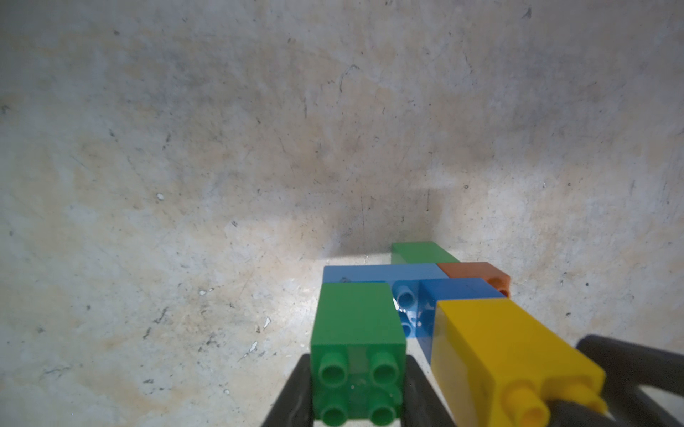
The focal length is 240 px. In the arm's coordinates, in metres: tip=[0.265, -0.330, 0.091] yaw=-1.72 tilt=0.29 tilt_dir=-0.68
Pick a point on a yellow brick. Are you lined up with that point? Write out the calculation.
Yellow brick: pixel (504, 365)
Where the gripper would land: (348, 358)
Gap right in the image ≈ 0.036 m
Gap up in the image ≈ 0.023 m, after correcting for the viewing angle (in raw pixels, the point is below the landing spot)
Image right, in the arm's axes = (cos(yaw), sin(yaw)) = (cos(-1.72), sin(-1.72)) = (-0.149, -0.989)
Image up, in the arm's axes = (-sin(yaw), cos(yaw)) = (0.989, -0.149)
Move = gap right * image right + gap up * image up = 0.036 * (-0.149, -0.989) + 0.023 * (0.989, -0.149) = (0.017, -0.039) m
Goal = tip + move = (0.265, -0.330) + (0.017, -0.039) = (0.282, -0.369) m
Distance to move = sqrt(0.017^2 + (-0.039)^2) = 0.043 m
Lined up (within 0.02 m)? 0.043 >= 0.02, so no
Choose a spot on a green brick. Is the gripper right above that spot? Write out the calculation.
Green brick: pixel (357, 337)
Where the gripper would land: (348, 358)
Gap right in the image ≈ -0.001 m
Gap up in the image ≈ 0.024 m
Image right, in the arm's axes = (cos(yaw), sin(yaw)) = (cos(-1.72), sin(-1.72)) = (-0.149, -0.989)
Image up, in the arm's axes = (-sin(yaw), cos(yaw)) = (0.989, -0.149)
Move = gap right * image right + gap up * image up = -0.001 * (-0.149, -0.989) + 0.024 * (0.989, -0.149) = (0.024, -0.003) m
Goal = tip + move = (0.265, -0.330) + (0.024, -0.003) = (0.289, -0.333) m
Distance to move = sqrt(0.024^2 + (-0.003)^2) = 0.024 m
Lined up (within 0.02 m)? 0.024 >= 0.02, so no
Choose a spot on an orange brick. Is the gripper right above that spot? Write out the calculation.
Orange brick: pixel (459, 270)
Where the gripper would land: (348, 358)
Gap right in the image ≈ 0.055 m
Gap up in the image ≈ 0.024 m
Image right, in the arm's axes = (cos(yaw), sin(yaw)) = (cos(-1.72), sin(-1.72)) = (-0.149, -0.989)
Image up, in the arm's axes = (-sin(yaw), cos(yaw)) = (0.989, -0.149)
Move = gap right * image right + gap up * image up = 0.055 * (-0.149, -0.989) + 0.024 * (0.989, -0.149) = (0.016, -0.058) m
Goal = tip + move = (0.265, -0.330) + (0.016, -0.058) = (0.281, -0.388) m
Distance to move = sqrt(0.016^2 + (-0.058)^2) = 0.060 m
Lined up (within 0.02 m)? 0.060 >= 0.02, so no
